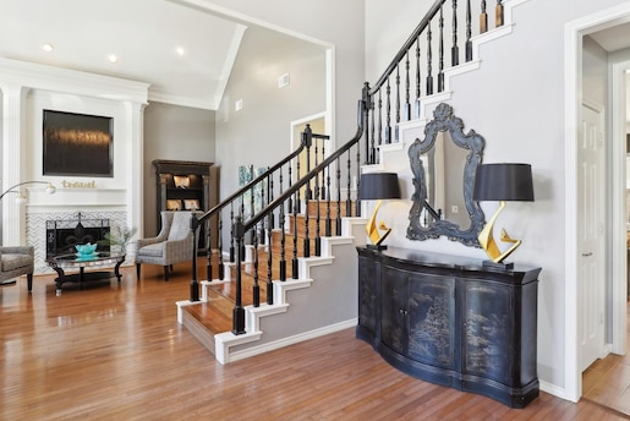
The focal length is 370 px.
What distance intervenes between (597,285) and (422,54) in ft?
10.4

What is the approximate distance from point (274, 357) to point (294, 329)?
343mm

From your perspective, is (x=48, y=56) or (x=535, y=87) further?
(x=48, y=56)

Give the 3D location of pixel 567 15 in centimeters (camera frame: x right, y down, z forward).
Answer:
(167, -129, 230)

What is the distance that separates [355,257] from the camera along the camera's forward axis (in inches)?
153

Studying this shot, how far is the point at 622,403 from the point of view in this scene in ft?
7.73

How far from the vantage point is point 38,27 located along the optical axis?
6543 millimetres

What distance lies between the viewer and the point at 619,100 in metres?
2.97

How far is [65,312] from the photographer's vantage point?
4.64m

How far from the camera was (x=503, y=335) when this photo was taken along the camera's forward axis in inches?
94.0

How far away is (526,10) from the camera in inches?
98.3

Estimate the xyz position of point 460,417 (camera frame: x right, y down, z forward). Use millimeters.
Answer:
(897, 1265, 2285)

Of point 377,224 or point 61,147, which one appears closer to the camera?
point 377,224

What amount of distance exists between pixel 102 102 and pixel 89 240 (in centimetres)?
274

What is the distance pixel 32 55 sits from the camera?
22.5 feet

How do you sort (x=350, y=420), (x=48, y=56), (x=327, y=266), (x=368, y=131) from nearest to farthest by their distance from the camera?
(x=350, y=420), (x=327, y=266), (x=368, y=131), (x=48, y=56)

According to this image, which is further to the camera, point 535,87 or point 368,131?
point 368,131

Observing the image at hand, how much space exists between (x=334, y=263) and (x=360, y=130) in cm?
157

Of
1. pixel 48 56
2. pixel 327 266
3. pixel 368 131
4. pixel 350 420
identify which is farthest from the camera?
pixel 48 56

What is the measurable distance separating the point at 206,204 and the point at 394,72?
5.69m

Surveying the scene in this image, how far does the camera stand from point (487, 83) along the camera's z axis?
9.03 feet

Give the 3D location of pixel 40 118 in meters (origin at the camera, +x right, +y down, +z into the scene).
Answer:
(-5.00, -1.71, 7.18)

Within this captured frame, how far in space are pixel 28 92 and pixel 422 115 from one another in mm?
7267
